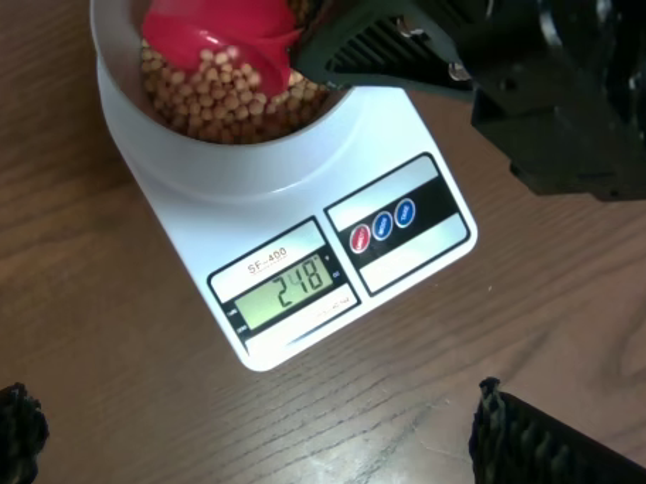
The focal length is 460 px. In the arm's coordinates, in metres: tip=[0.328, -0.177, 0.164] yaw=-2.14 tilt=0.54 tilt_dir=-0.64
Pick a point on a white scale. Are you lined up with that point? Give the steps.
White scale: pixel (182, 225)
Spot straight below the gripper: (244, 342)
Error right in the picture ≈ -0.034 m
Error up in the picture ≈ 0.061 m
Picture right, in the arm's axes = (cos(yaw), sin(yaw)) = (cos(-2.14), sin(-2.14)) = (-0.539, -0.842)
Picture up, in the arm's axes = (-sin(yaw), cos(yaw)) = (0.842, -0.539)
Move = error right * picture right + error up * picture up = -0.034 * (-0.539, -0.842) + 0.061 * (0.842, -0.539) = (0.070, -0.004) m
New position = tip + move = (0.328, -0.177) + (0.070, -0.004) = (0.398, -0.181) m
Length of the move = sqrt(0.070^2 + (-0.004)^2) = 0.070 m
Lined up (within 0.02 m)? 0.070 >= 0.02, so no
